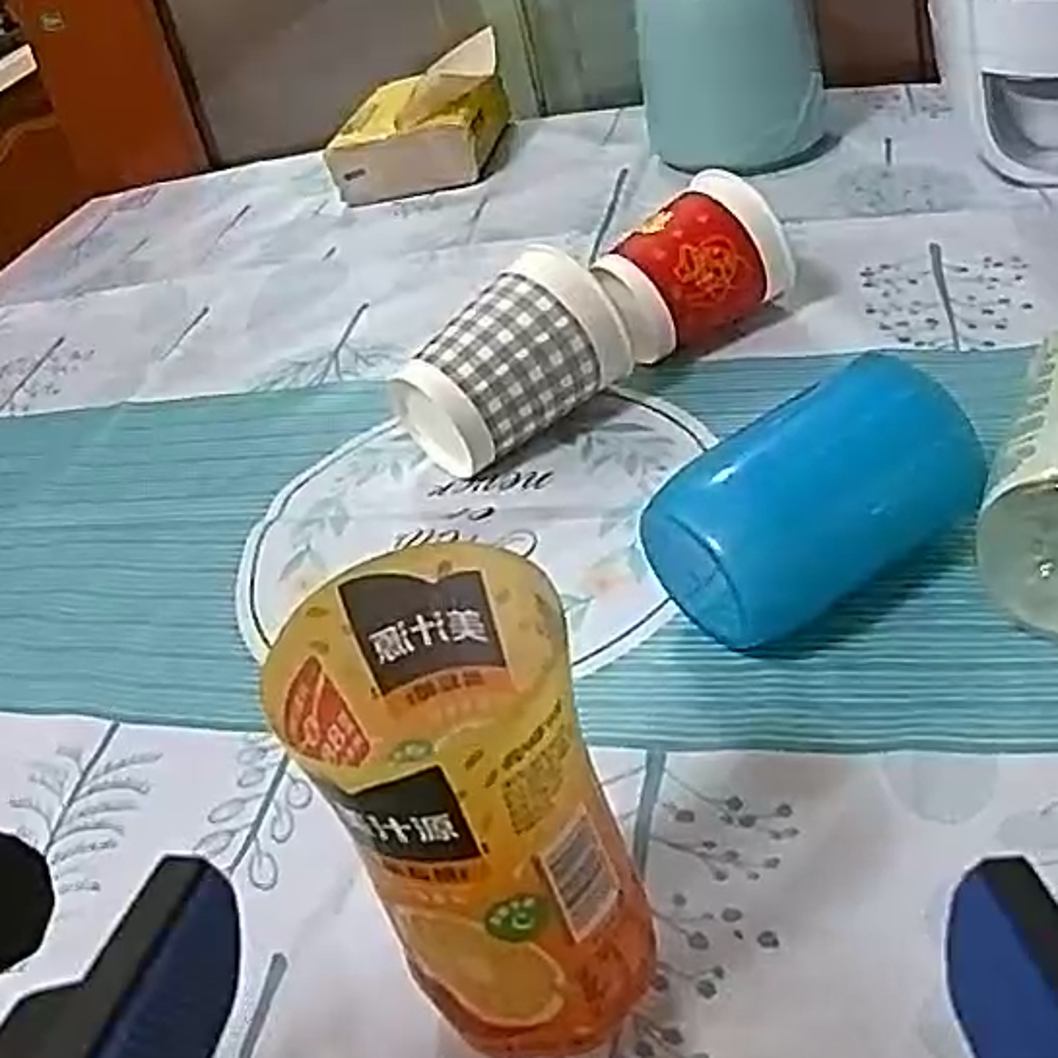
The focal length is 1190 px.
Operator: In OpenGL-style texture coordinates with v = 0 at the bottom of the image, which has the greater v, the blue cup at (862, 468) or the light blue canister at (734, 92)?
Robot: the light blue canister
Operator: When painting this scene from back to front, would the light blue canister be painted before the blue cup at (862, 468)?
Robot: yes
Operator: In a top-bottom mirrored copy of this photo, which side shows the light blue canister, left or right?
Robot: right
